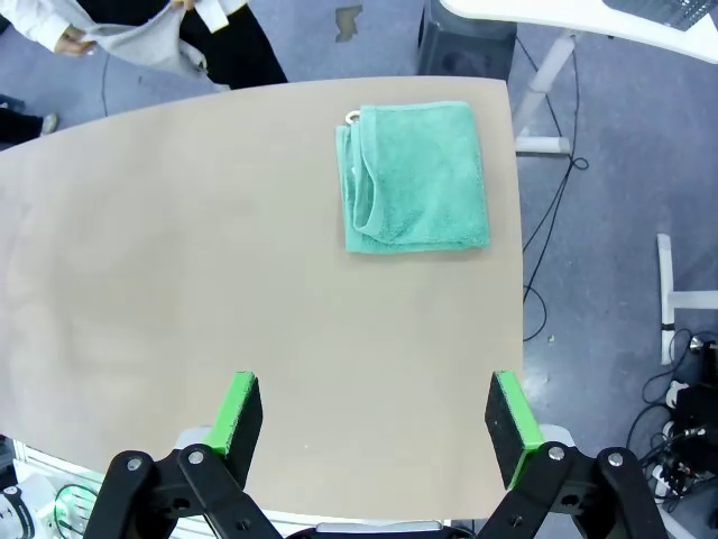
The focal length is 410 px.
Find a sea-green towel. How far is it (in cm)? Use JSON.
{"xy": [410, 157], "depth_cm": 47.7}
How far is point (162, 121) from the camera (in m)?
0.548
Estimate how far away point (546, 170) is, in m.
1.353
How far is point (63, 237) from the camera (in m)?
0.556
